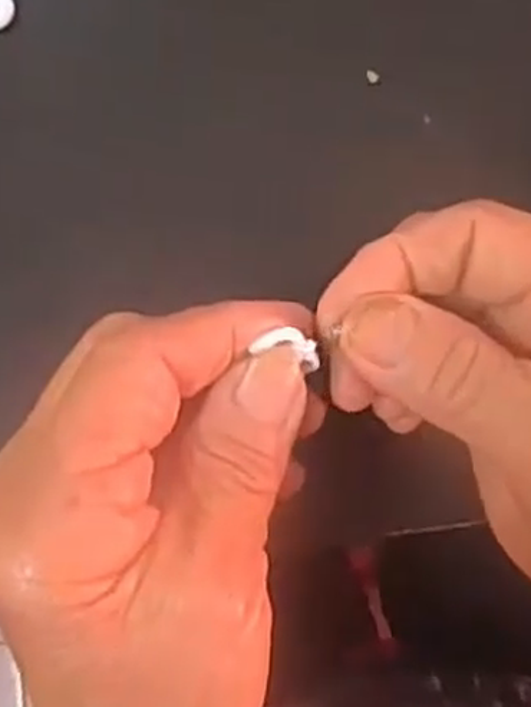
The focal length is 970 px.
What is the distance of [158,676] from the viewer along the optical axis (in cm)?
18.5

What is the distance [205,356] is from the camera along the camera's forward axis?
0.203 metres

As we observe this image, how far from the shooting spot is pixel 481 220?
0.718 ft

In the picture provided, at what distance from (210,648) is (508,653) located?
1.157 feet

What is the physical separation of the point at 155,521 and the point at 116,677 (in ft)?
0.099

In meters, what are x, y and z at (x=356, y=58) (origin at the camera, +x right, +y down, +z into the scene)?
(0.033, -0.103, 0.341)

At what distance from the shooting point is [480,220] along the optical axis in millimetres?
219

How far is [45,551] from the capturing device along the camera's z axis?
0.177m

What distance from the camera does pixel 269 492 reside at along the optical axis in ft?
0.690

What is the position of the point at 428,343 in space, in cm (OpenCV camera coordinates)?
(3.7, -0.2, 21.4)

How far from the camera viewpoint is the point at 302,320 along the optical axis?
21.6 centimetres

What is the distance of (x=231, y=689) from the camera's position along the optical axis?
192mm

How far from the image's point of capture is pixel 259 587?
0.196m

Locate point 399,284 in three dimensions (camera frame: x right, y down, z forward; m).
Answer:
(0.031, -0.016, 0.221)

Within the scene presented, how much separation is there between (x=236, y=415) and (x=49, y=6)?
0.665 ft
